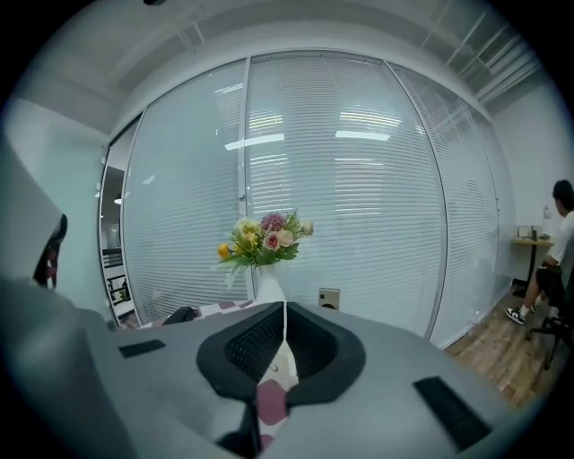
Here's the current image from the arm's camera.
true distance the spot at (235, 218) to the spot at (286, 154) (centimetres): 36.9
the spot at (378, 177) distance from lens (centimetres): 52.7
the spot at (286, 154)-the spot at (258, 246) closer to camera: spot at (258, 246)
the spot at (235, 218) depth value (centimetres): 58.6
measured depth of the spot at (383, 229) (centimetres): 53.1
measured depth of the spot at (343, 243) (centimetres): 54.8
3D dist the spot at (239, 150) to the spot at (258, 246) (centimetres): 50.2
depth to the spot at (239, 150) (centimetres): 56.5
